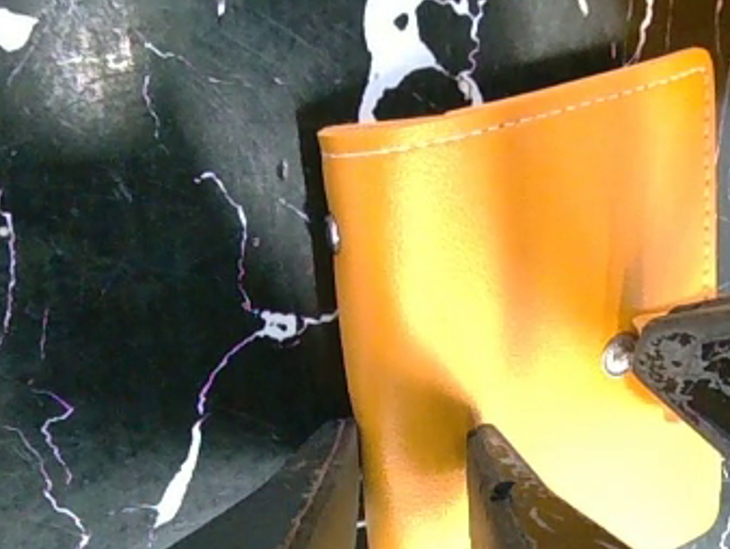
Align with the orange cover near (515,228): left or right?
right
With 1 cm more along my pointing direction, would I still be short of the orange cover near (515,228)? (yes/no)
yes
